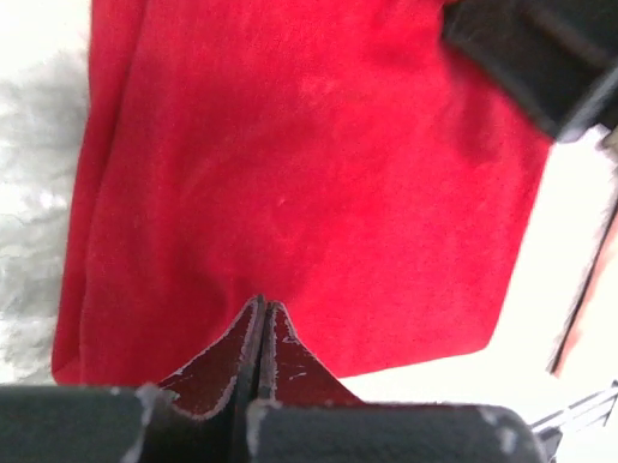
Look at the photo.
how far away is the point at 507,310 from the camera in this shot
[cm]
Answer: 35.5 cm.
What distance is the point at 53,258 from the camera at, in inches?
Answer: 5.7 in.
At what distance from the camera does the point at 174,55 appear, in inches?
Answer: 5.5 in.
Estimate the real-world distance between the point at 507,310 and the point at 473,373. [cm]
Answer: 5.4 cm.
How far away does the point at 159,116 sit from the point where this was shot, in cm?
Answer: 14.2 cm.
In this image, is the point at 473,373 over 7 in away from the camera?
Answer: Yes.
